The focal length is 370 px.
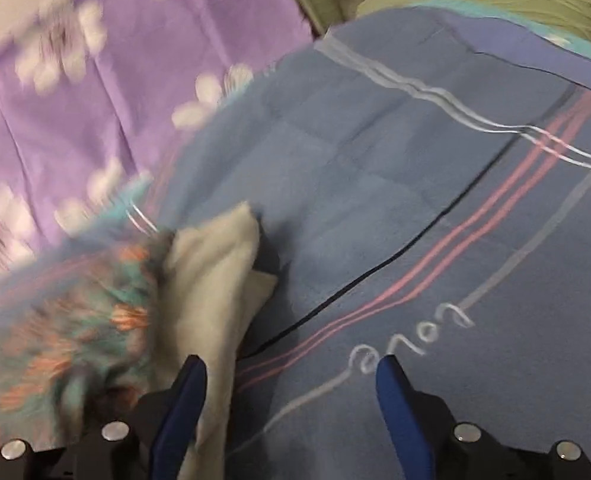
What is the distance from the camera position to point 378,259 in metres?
0.21

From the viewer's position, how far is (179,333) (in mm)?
171

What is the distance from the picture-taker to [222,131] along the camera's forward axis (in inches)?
15.32

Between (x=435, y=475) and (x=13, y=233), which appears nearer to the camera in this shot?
(x=435, y=475)

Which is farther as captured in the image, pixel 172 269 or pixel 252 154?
pixel 252 154

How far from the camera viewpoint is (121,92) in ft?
2.17

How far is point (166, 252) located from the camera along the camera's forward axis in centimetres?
23.1

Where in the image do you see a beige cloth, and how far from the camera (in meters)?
(219, 278), 0.200 meters

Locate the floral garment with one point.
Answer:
(70, 331)

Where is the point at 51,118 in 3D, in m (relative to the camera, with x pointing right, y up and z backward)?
(-0.521, 0.273, -0.624)

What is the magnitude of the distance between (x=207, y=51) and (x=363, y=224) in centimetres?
65.0

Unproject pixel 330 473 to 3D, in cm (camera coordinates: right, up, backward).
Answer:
(1.3, -8.3, -11.0)

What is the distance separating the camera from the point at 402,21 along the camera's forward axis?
364 millimetres

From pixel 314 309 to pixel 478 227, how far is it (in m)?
0.11

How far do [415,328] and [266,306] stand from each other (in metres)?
0.09

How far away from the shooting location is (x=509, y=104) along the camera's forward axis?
0.827 feet

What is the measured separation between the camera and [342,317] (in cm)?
18.2

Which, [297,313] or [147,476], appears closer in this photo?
[147,476]

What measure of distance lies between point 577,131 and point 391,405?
246 millimetres
